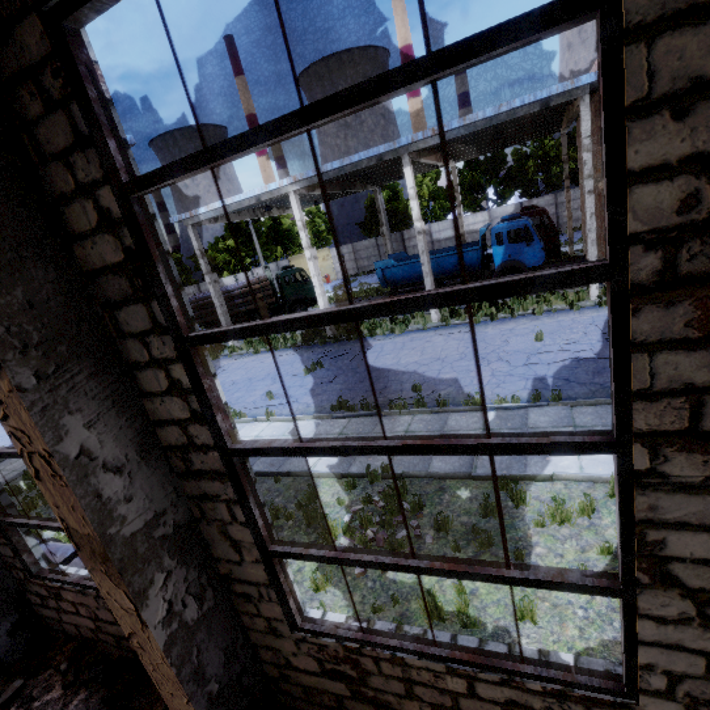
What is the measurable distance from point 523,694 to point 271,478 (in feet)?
26.5

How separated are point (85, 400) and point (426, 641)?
3.43 meters

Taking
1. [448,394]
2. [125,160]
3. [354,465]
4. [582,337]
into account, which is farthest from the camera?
[582,337]

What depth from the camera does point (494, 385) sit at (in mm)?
12495

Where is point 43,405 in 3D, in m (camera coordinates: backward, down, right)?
(-2.84, 0.35, -2.13)

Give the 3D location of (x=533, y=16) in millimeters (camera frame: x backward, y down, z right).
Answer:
(-1804, -1377, 730)

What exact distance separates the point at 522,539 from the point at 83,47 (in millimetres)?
7725

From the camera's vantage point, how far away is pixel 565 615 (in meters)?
5.32

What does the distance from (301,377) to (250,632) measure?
1377 centimetres

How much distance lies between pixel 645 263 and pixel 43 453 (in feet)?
12.4

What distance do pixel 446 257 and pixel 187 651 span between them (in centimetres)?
2136

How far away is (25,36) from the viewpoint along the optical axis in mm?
2681

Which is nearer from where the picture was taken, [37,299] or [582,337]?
[37,299]

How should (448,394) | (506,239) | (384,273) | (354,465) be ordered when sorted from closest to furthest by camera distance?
(354,465) → (448,394) → (506,239) → (384,273)

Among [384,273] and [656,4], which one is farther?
[384,273]

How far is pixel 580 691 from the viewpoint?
116 inches

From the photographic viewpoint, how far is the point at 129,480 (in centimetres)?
332

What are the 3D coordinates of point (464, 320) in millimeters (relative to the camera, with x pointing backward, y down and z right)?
(-19920, -1583, 5151)

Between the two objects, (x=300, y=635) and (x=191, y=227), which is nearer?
(x=300, y=635)

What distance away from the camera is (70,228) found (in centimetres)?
312

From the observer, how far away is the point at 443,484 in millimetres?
8582

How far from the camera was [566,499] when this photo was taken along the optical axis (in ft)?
24.0

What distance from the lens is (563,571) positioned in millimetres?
2765
